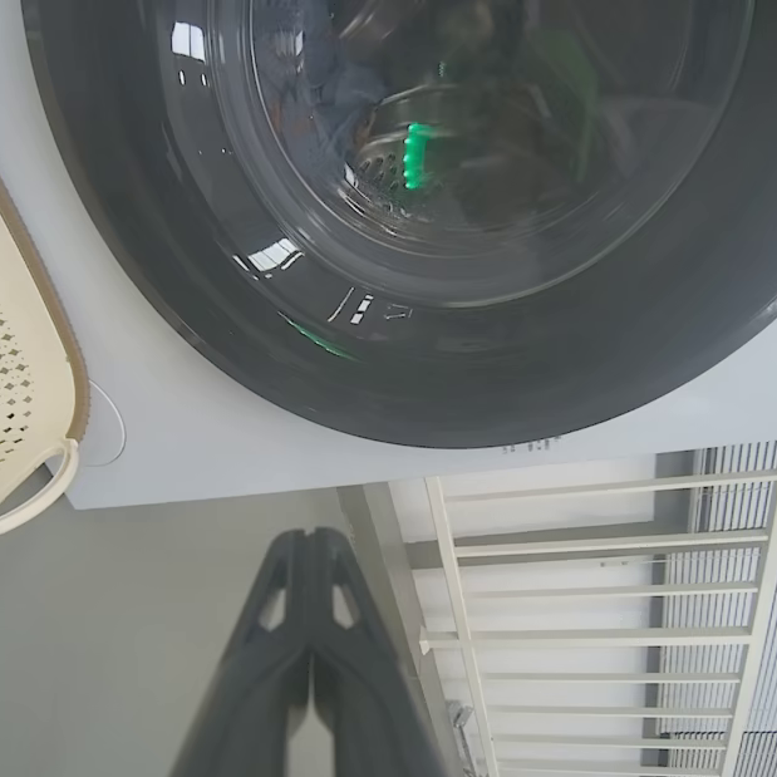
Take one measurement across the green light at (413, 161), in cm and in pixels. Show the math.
True size ≈ 4.2 cm
Edges: (410, 188), (419, 124)
Size in the image = √((419 − 410)² + (188 − 124)²) = 65 px
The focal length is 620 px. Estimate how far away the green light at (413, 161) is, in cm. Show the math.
Distance = focal length × true size ÷ size in the image = 620 × 4.2 ÷ 65 = 40.1 cm
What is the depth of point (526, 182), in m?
0.394
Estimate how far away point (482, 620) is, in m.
1.881
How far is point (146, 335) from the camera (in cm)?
47.9
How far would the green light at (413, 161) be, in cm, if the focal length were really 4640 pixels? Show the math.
Distance = focal length × true size ÷ size in the image = 4640 × 4.2 ÷ 65 = 299.8 cm
